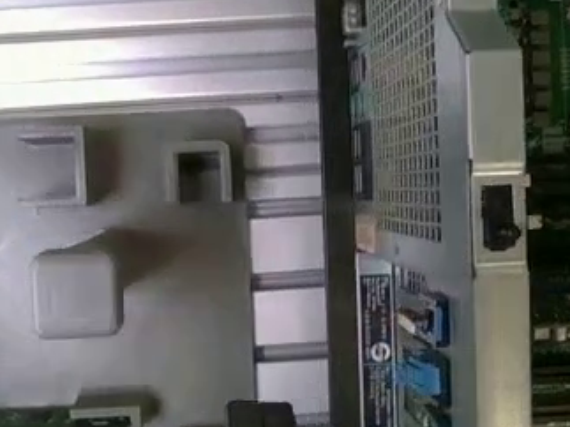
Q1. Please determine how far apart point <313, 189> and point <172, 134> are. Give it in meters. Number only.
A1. 0.082

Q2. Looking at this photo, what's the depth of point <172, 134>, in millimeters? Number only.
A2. 362

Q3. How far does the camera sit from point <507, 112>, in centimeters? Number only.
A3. 21.5

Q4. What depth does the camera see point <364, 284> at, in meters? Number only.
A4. 0.368

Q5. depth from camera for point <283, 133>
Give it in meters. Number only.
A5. 0.377

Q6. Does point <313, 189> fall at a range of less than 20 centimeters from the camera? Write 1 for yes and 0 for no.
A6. 0

